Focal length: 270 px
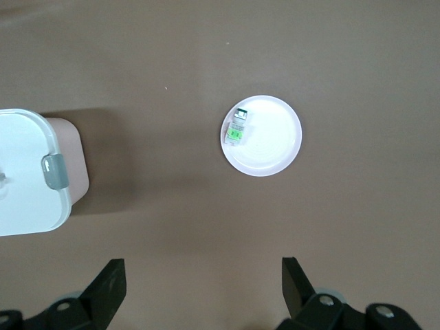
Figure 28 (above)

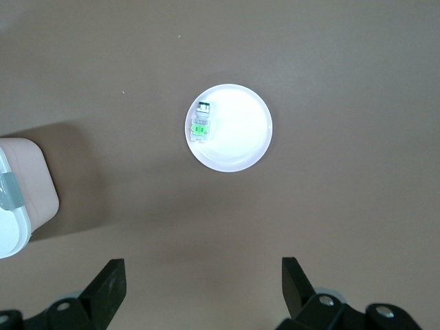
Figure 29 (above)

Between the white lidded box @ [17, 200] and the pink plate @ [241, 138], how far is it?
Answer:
43.6 cm
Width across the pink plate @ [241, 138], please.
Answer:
18.6 cm
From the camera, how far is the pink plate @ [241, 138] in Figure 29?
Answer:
58.1 cm
